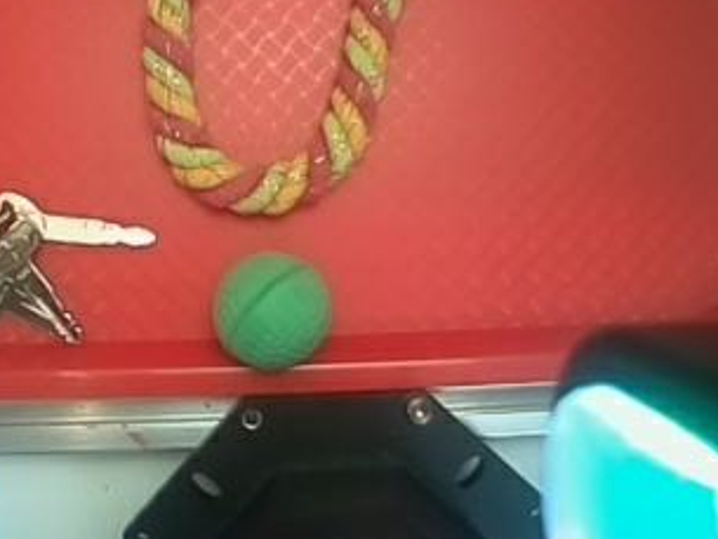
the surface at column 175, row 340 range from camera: 28.0 centimetres.
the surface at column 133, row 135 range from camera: 27.6 centimetres.
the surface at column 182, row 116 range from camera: 27.2 centimetres.
